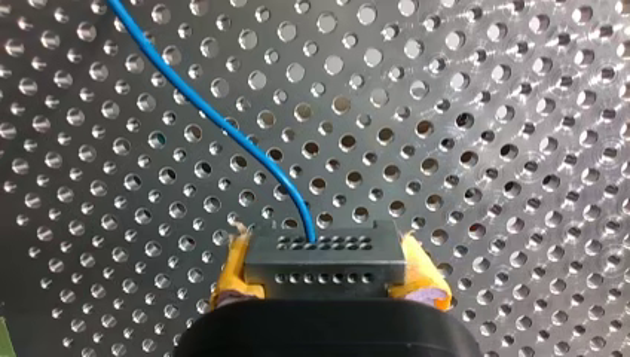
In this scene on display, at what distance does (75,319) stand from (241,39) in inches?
7.66

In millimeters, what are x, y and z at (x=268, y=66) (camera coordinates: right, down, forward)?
(-25, -64, 228)

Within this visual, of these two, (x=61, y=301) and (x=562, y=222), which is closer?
(x=562, y=222)

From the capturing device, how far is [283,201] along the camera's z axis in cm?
24.7

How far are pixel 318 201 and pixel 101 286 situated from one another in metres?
0.14

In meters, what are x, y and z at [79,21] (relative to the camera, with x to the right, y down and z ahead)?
(-0.121, -0.086, 0.228)

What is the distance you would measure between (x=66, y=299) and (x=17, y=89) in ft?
0.41

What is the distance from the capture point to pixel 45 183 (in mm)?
253

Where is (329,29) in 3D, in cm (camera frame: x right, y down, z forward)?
(0.6, -8.0, 22.2)

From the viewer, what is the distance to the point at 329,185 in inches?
9.57

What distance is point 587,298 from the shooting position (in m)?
0.25

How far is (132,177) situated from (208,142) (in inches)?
2.01

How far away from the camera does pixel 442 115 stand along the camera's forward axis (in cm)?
23.0

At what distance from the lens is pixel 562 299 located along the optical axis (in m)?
0.25

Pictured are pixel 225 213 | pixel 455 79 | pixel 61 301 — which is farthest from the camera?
pixel 61 301

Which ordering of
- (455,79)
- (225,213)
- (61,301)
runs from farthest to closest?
1. (61,301)
2. (225,213)
3. (455,79)

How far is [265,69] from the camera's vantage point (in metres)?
0.23

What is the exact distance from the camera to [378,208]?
24.5 centimetres

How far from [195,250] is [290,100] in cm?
10.2

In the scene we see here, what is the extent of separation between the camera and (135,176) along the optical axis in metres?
0.25

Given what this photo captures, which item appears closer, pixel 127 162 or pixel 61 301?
pixel 127 162

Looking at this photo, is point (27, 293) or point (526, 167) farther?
point (27, 293)

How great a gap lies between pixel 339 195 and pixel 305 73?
68 millimetres
